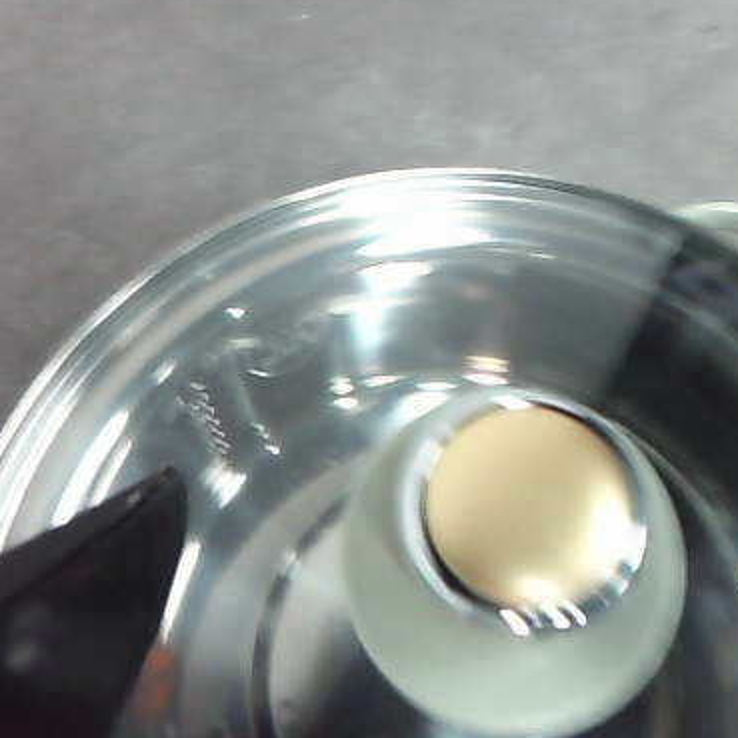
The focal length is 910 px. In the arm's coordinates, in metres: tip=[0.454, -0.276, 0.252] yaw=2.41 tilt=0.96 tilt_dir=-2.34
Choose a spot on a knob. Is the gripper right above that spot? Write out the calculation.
Knob: at (517, 581)
Spot straight below the gripper: (479, 576)
Offset right in the image ≈ 0.007 m
Offset up in the image ≈ 0.000 m
Image right, in the arm's axes = (cos(yaw), sin(yaw)) = (cos(2.41), sin(2.41)) = (-0.744, 0.668)
Image up, in the arm's axes = (-sin(yaw), cos(yaw)) = (-0.668, -0.744)
Move = offset right × image right + offset up × image up = 0.007 × (-0.744, 0.668) + 0.000 × (-0.668, -0.744) = (-0.005, 0.005) m
Target = tip + move = (0.454, -0.276) + (-0.005, 0.005) = (0.449, -0.271) m
Distance to move = √((-0.005)² + 0.005²) = 0.007 m
Lined up (within 0.02 m)? 0.007 < 0.02, so yes
